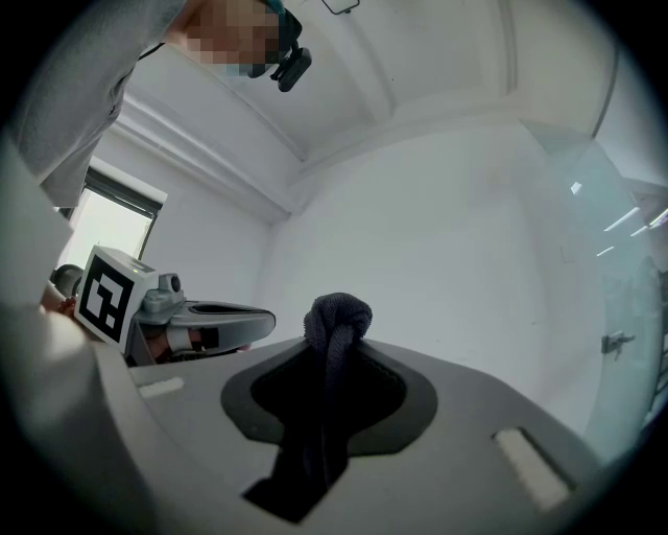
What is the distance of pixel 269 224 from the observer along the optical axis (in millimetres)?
1737

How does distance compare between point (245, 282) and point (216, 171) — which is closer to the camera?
point (216, 171)

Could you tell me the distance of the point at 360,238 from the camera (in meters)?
1.048

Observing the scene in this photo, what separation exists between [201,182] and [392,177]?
1.622 m

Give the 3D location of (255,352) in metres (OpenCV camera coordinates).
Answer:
(-0.042, 0.047, 0.073)

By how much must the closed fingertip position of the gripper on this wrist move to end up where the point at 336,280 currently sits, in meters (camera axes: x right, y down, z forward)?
(0.022, 0.058, 0.949)

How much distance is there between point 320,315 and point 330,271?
100.9cm

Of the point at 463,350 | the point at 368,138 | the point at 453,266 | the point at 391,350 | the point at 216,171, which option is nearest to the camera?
the point at 391,350

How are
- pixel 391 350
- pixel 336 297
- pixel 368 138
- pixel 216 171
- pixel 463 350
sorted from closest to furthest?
pixel 391 350 < pixel 336 297 < pixel 463 350 < pixel 216 171 < pixel 368 138

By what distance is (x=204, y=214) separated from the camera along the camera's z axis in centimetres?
114.4

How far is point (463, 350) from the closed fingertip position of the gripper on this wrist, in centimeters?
81.7

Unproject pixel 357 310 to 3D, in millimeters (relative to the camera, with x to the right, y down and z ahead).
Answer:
(16, 32, 104)

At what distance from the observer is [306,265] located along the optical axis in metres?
1.261

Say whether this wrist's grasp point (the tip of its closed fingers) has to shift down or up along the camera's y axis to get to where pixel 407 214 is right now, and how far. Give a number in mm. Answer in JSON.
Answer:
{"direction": "up", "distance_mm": 359}

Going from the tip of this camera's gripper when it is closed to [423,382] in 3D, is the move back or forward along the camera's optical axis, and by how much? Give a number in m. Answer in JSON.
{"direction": "back", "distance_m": 0.056}

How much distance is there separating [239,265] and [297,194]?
39.27 inches

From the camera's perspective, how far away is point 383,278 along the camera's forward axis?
2.885ft

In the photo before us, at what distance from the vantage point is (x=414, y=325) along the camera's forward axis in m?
0.711

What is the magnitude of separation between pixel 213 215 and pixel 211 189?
0.256m

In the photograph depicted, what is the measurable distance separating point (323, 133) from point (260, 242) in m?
1.768

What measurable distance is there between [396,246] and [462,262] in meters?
0.375

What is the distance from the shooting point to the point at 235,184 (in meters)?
1.118

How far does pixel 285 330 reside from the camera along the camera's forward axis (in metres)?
1.186

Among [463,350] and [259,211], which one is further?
[259,211]

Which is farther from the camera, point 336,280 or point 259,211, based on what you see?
point 259,211

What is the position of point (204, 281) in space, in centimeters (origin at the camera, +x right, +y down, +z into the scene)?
(-112.7, 15.2, 113.4)

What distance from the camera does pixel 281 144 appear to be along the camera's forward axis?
71.74 inches
